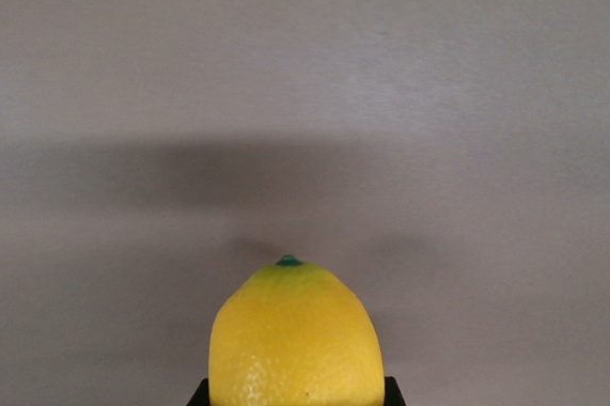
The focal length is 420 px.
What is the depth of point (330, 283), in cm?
15.1
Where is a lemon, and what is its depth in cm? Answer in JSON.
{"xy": [296, 363], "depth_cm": 12.7}
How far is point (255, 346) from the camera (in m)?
0.131
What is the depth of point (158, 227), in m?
0.188
